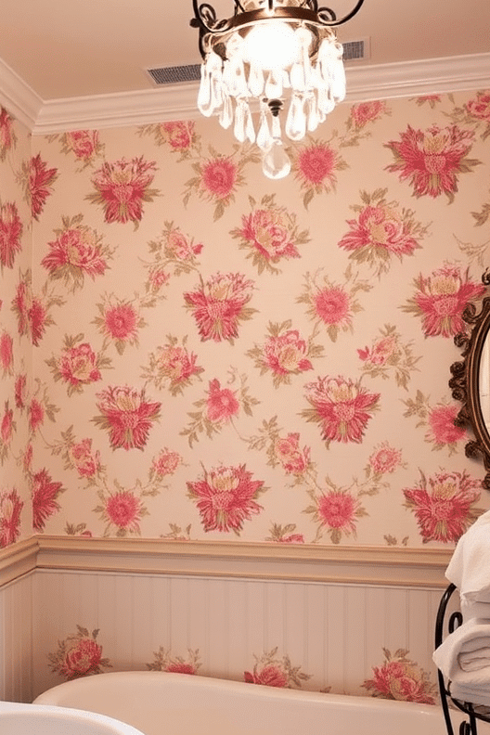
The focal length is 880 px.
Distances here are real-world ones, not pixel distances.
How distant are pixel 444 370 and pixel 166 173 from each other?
1.15 meters

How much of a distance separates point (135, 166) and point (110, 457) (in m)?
1.02

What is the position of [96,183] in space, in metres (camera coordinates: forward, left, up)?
(3.18, 0.53, 0.64)

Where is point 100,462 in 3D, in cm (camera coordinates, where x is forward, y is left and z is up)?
(311, 51, -34)

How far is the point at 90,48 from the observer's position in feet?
8.96

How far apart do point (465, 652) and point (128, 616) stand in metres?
1.36

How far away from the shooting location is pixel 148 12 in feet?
8.23

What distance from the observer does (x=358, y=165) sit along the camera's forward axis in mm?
3003

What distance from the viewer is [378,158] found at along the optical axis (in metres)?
2.99

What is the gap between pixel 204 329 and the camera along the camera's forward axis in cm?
307

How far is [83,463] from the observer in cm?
311

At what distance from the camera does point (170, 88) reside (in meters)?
3.05

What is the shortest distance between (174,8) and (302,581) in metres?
1.78

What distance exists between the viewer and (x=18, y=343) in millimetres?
3054

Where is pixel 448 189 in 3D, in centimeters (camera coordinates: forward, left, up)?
(295, -64, 55)

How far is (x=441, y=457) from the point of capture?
289 cm

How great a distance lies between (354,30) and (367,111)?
369mm

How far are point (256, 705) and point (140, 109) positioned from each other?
2.04 m
